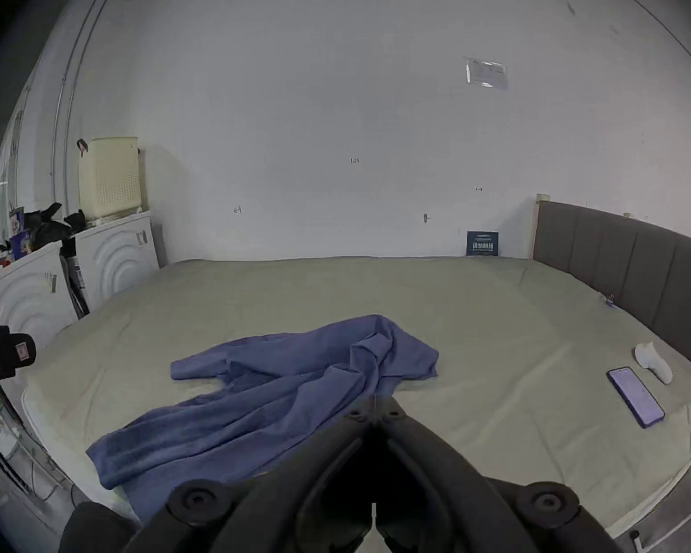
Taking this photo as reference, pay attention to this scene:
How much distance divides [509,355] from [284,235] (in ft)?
3.782

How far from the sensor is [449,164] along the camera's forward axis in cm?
107.7

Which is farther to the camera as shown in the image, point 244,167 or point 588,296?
point 244,167

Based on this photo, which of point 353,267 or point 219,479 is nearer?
point 219,479

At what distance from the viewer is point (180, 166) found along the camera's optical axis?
125.1cm

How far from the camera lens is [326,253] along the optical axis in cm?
130.0

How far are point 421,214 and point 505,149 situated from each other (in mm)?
563

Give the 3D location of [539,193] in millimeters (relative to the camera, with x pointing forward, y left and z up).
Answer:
(1025, -1000, 457)

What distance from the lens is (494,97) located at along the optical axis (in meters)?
0.913

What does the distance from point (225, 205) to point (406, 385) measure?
1.317 meters

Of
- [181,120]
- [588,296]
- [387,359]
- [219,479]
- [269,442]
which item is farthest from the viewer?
[181,120]

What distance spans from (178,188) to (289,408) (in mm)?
1523

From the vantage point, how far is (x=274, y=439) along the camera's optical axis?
0.302m

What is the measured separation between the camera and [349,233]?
1.254 m

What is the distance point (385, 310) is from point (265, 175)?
0.974m

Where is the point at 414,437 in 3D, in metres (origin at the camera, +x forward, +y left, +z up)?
(0.071, -0.022, -0.053)

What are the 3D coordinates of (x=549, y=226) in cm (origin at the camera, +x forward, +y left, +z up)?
(90.3, -93.3, 24.5)

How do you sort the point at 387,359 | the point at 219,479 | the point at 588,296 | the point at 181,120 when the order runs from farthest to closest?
the point at 181,120
the point at 588,296
the point at 387,359
the point at 219,479

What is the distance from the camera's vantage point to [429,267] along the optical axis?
1.006 m

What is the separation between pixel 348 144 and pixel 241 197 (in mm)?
619

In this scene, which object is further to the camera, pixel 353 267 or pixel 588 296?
pixel 353 267

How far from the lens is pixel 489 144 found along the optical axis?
100.4cm

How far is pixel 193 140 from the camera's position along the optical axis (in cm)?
118.9
